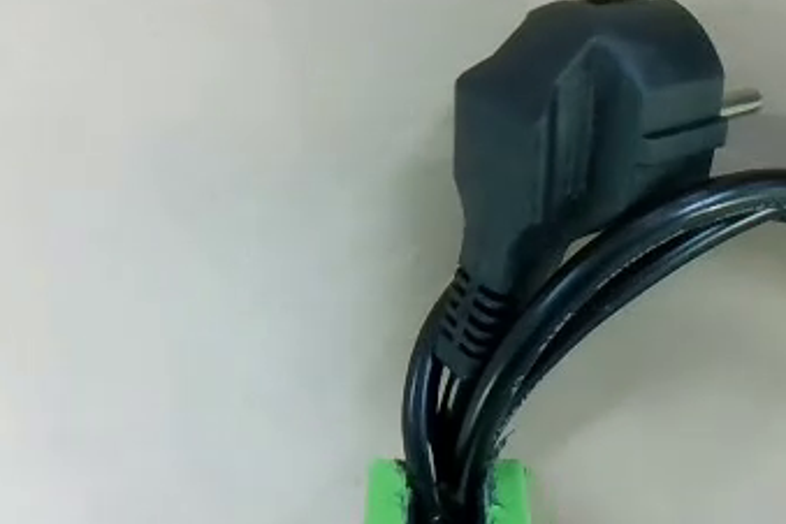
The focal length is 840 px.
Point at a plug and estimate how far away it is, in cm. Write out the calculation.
Pixel: (599, 112)
Opposite edges: (466, 69), (601, 228)
Size in pixels = √((601 − 466)² + (228 − 69)²) = 209 px
Actual size ≈ 3.2 cm
Depth = focal length × actual size ÷ size in pixels = 840 × 3.2 ÷ 209 = 12.9 cm
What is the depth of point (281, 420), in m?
0.19
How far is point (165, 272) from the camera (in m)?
0.18
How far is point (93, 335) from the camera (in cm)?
18.8
